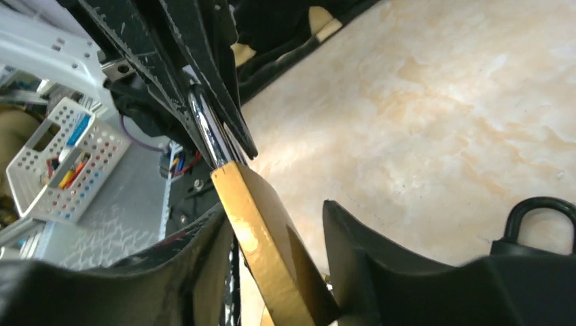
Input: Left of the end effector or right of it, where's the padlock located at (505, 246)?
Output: right
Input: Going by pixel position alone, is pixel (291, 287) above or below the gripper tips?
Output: below
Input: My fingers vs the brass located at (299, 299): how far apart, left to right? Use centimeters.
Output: right by 0.7 cm
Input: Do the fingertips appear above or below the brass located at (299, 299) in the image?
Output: above
